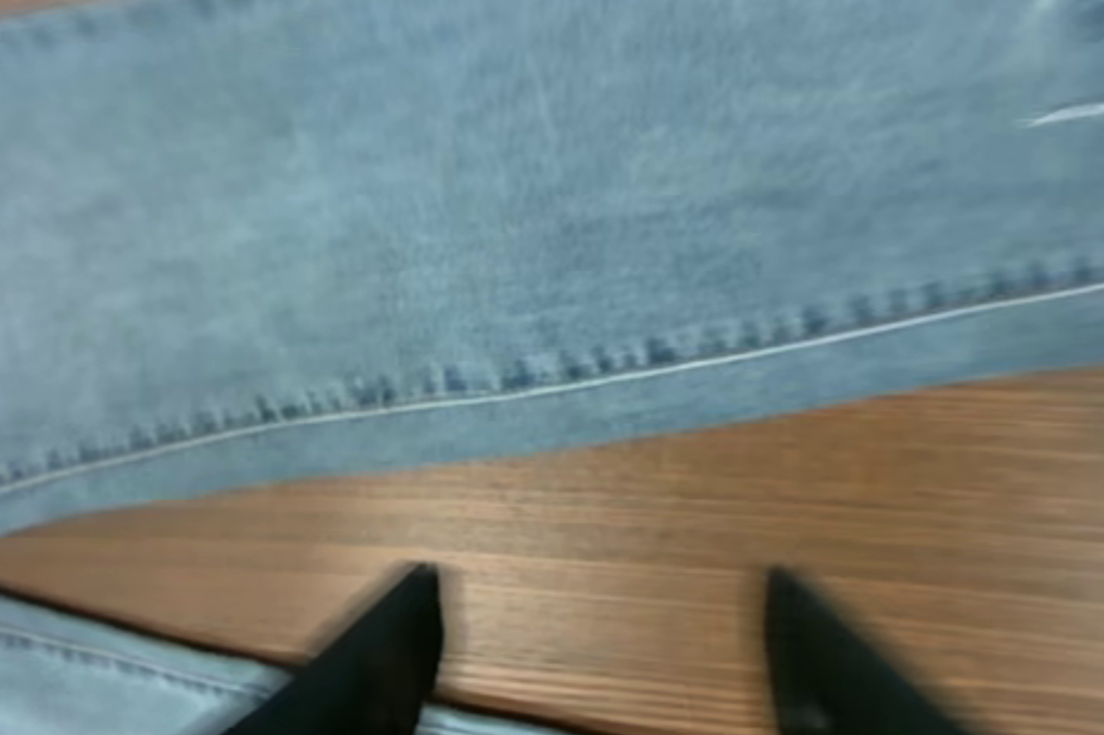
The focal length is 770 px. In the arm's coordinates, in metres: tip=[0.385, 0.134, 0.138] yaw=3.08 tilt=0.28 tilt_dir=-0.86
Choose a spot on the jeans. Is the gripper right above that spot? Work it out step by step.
Jeans: pixel (565, 167)
Going straight down, the gripper lands at: (701, 325)
Error right in the picture ≈ -0.043 m
Error up in the picture ≈ 0.046 m
Picture right, in the arm's axes = (cos(yaw), sin(yaw)) = (cos(3.08), sin(3.08)) = (-0.998, 0.062)
Picture up, in the arm's axes = (-sin(yaw), cos(yaw)) = (-0.062, -0.998)
Move = error right · picture right + error up · picture up = -0.043 · (-0.998, 0.062) + 0.046 · (-0.062, -0.998) = (0.040, -0.049) m
Goal = tip + move = (0.385, 0.134) + (0.040, -0.049) = (0.425, 0.085) m
Distance to move = √(0.040² + (-0.049)²) = 0.063 m
Lined up (within 0.02 m)? 0.063 ≥ 0.02, so no
